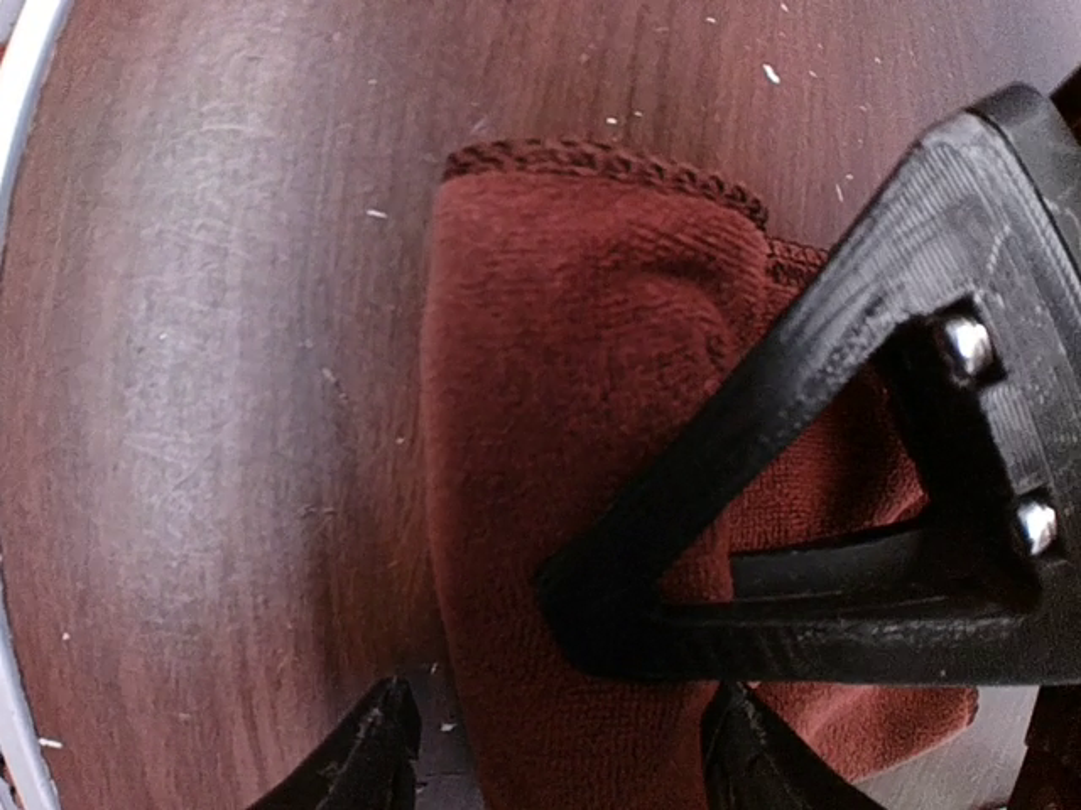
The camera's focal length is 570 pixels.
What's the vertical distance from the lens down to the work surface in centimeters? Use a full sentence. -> The camera is 10.0 centimeters above the work surface.
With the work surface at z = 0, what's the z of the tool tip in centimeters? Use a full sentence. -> To bring its tips level with the work surface, the hand must descend 1.9 centimeters.
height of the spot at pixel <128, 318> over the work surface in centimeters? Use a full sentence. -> Relative to the work surface, the height of the spot at pixel <128, 318> is 0.0 centimeters.
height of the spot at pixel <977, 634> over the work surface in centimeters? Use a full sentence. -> The spot at pixel <977, 634> is 7.3 centimeters above the work surface.
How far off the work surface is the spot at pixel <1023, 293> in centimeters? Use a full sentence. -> Measured up from the work surface, the spot at pixel <1023, 293> is at 7.5 centimeters.
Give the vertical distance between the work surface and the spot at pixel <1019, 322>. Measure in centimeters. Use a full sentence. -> Measured up from the work surface, the spot at pixel <1019, 322> is at 7.4 centimeters.
